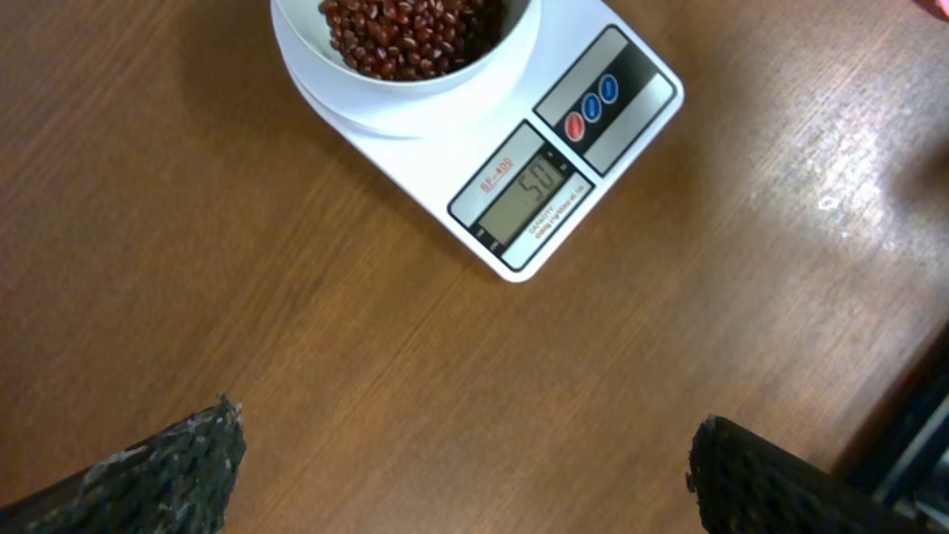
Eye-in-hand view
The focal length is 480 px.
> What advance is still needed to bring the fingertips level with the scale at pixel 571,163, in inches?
7.9
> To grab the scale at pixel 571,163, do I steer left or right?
right
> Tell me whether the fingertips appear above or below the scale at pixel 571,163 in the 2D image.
below
